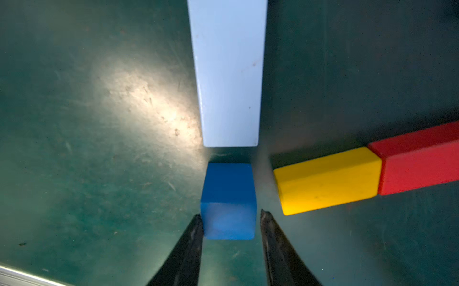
### Edge to edge, how wide is the dark blue cube at x=228, y=188?
2.8 centimeters

### Find the distance between the dark blue cube at x=228, y=188 and the camera.
8.7 centimeters

